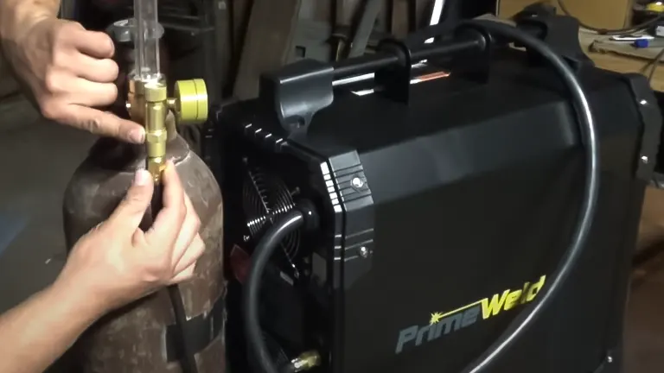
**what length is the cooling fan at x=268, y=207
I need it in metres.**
around 0.14m

